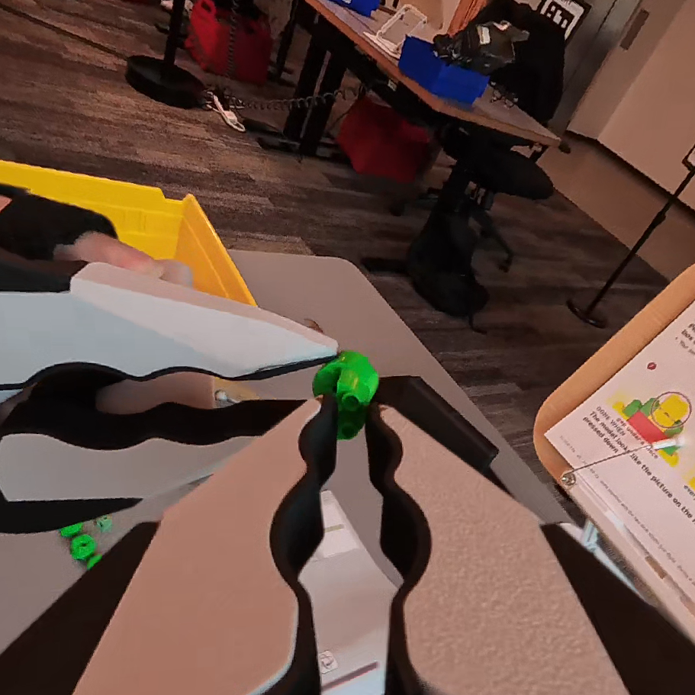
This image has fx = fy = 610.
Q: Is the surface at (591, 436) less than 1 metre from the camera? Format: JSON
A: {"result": true}
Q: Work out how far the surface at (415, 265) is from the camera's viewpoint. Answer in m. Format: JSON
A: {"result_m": 2.71}
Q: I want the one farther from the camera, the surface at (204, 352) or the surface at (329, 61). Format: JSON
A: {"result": "surface at (329, 61)"}
